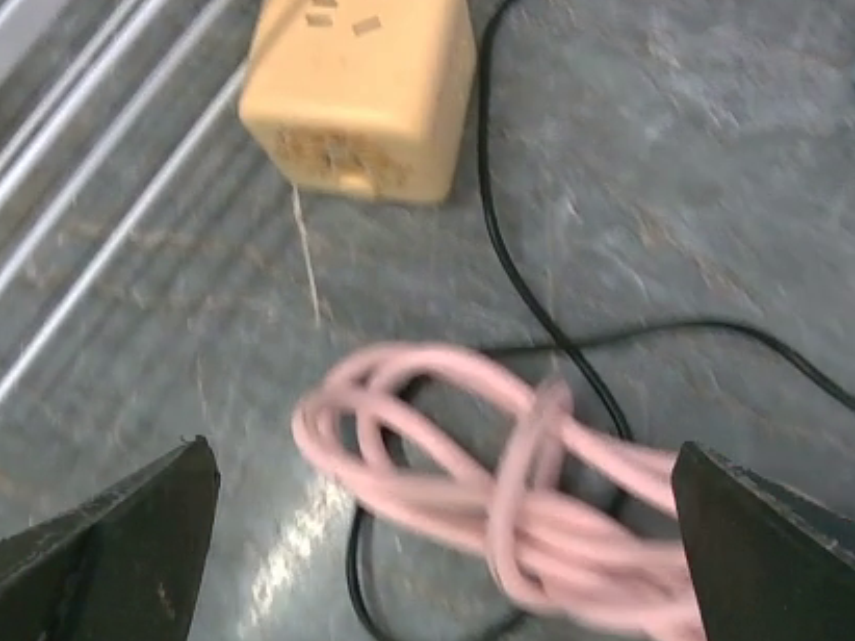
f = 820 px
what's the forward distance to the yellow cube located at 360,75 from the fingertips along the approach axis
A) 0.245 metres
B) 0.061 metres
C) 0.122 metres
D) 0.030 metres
C)
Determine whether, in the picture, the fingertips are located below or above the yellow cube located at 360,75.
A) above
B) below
B)
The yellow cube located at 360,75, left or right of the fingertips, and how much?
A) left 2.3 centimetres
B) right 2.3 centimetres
A)
